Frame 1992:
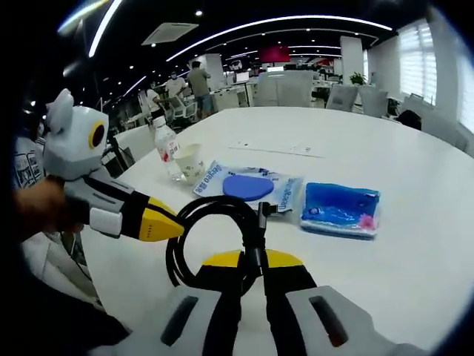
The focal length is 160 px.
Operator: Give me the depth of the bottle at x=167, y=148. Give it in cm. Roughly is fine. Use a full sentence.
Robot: The range from the camera to the bottle at x=167, y=148 is 36 cm.
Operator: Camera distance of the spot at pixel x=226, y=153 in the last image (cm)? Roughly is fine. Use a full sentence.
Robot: The camera sees the spot at pixel x=226, y=153 in the last image at a depth of 49 cm.
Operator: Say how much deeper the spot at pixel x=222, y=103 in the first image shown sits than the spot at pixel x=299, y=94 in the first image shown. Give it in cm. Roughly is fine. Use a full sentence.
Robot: The range offset of the spot at pixel x=222, y=103 in the first image shown beyond the spot at pixel x=299, y=94 in the first image shown is 261 cm.
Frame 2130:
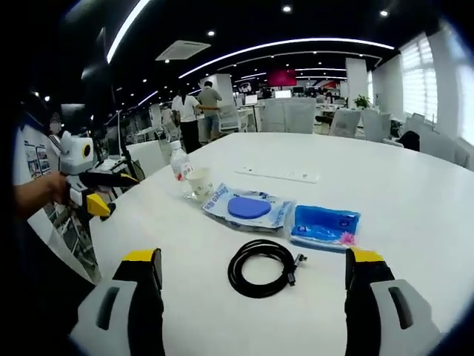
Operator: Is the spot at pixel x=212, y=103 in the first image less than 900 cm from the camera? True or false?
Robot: true
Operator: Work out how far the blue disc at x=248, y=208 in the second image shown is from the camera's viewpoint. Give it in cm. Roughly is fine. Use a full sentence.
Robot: The camera sees the blue disc at x=248, y=208 in the second image shown at a depth of 38 cm.
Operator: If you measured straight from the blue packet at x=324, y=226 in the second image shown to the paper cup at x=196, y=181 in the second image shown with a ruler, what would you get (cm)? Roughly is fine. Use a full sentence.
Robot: The estimated distance from the paper cup at x=196, y=181 in the second image shown to the blue packet at x=324, y=226 in the second image shown is 34 cm.
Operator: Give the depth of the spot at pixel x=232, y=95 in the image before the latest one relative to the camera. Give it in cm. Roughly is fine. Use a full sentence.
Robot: The distance between the camera and the spot at pixel x=232, y=95 in the image before the latest one comes out to 348 cm.
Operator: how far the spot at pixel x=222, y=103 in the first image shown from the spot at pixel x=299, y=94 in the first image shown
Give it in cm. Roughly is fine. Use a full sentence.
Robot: The direct distance between the spot at pixel x=222, y=103 in the first image shown and the spot at pixel x=299, y=94 in the first image shown works out to 308 cm.
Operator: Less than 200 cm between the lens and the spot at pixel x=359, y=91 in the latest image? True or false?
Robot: false
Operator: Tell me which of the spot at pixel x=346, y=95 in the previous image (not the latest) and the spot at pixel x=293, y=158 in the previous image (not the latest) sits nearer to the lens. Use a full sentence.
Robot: From the camera's viewpoint, the closer of the spot at pixel x=346, y=95 in the previous image (not the latest) and the spot at pixel x=293, y=158 in the previous image (not the latest) is the spot at pixel x=293, y=158 in the previous image (not the latest).
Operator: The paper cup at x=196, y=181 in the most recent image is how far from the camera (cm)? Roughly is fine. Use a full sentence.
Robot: The depth at the paper cup at x=196, y=181 in the most recent image is 42 cm.
